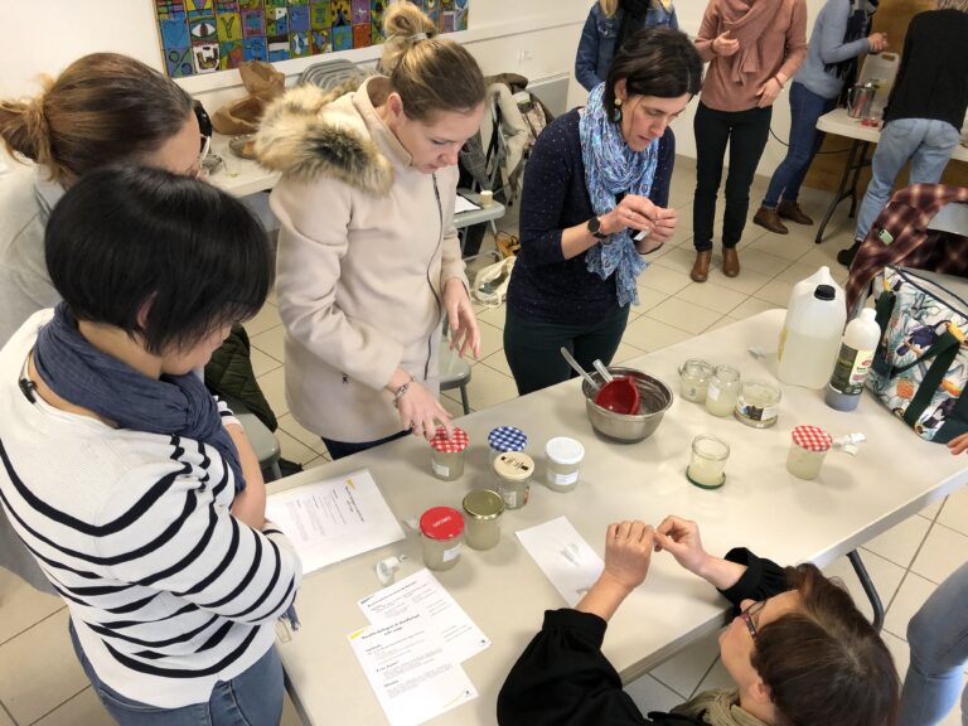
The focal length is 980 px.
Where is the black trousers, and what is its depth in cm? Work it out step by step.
Pixel: (739, 174)
Edges: (710, 248), (736, 111)
Size in the image = √((736 - 710)² + (248 - 111)²) = 139 px
Actual size ≈ 67.1 cm
Depth = focal length · actual size / size in the image = 980 · 67.1 / 139 = 473.1 cm
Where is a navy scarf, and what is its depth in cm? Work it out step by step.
Pixel: (130, 391)
Edges: (37, 340), (241, 466)
Size in the image = √((241 - 37)² + (466 - 340)²) = 240 px
Actual size ≈ 35.7 cm
Depth = focal length · actual size / size in the image = 980 · 35.7 / 240 = 145.8 cm
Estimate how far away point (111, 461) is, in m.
1.41
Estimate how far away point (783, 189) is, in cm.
554.6
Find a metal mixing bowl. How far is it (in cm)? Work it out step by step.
Pixel: (629, 421)
Edges: (589, 416), (671, 397)
Size in the image = √((671 - 589)² + (416 - 397)²) = 84 px
Actual size ≈ 19.8 cm
Depth = focal length · actual size / size in the image = 980 · 19.8 / 84 = 231.0 cm
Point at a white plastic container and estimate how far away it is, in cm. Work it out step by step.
Pixel: (812, 332)
Edges: (800, 385), (824, 267)
Size in the image = √((824 - 800)² + (385 - 267)²) = 120 px
Actual size ≈ 30.6 cm
Depth = focal length · actual size / size in the image = 980 · 30.6 / 120 = 249.9 cm
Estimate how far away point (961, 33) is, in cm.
418.6
